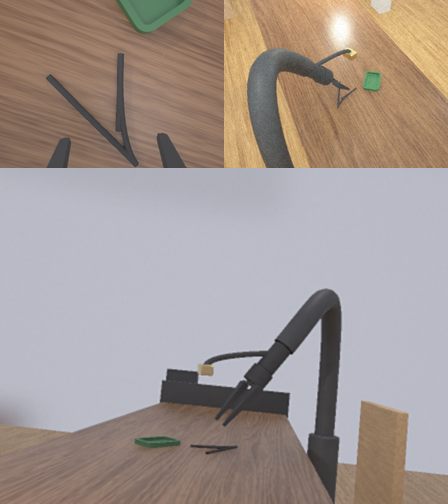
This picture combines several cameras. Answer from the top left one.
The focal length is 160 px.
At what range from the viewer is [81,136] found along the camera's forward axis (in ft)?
0.569

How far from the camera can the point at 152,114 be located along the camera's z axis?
0.177m

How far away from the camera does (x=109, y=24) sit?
0.537 feet

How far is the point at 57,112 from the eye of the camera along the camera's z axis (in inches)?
6.65

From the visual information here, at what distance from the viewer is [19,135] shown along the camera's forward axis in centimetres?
16.8

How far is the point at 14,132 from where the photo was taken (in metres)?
0.168

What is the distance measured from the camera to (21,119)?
167 mm

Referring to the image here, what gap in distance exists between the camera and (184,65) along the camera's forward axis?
17.4 cm

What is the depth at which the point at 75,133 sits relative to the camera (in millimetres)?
173
